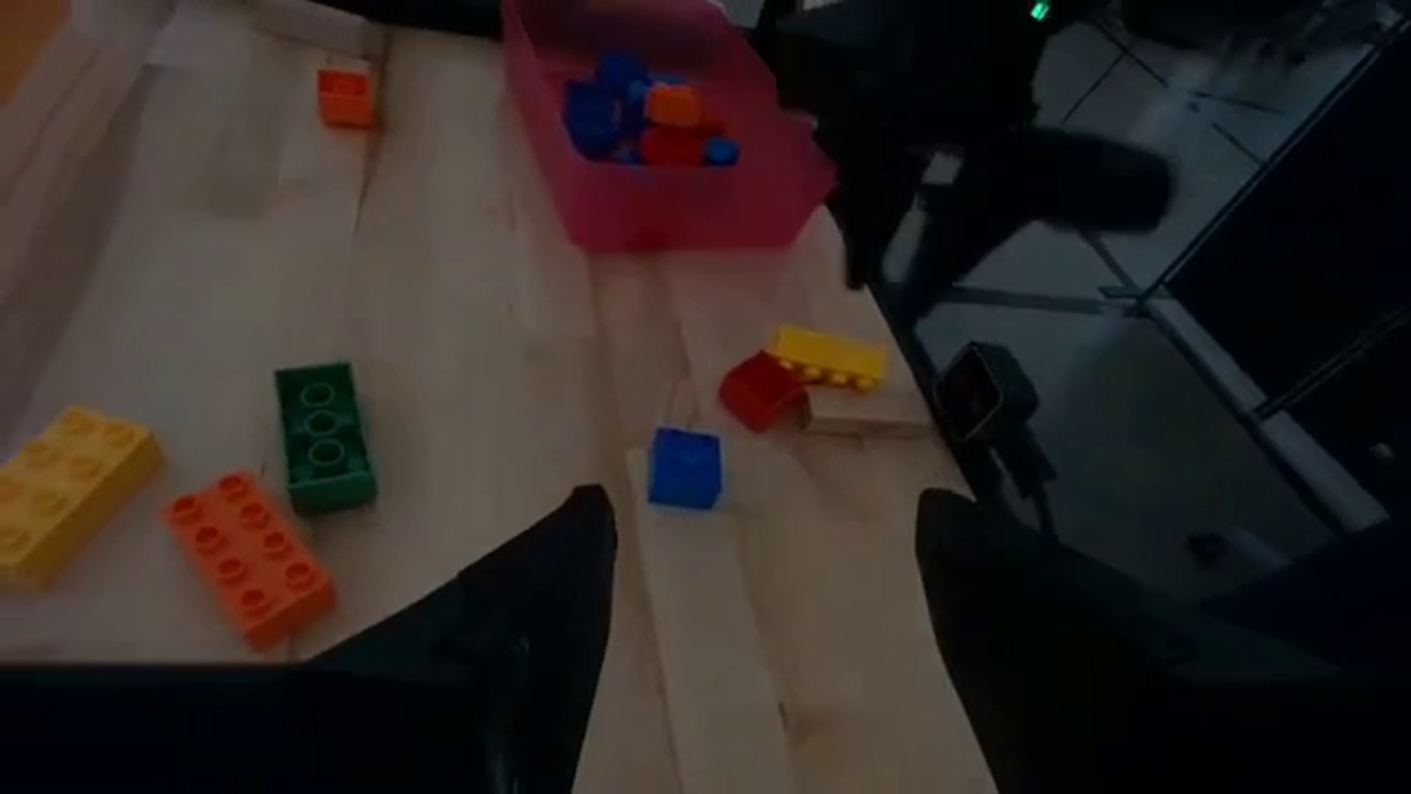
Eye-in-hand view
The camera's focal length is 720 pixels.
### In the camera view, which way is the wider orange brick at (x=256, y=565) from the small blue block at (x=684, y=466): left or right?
left

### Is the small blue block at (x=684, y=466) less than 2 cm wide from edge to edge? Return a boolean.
false

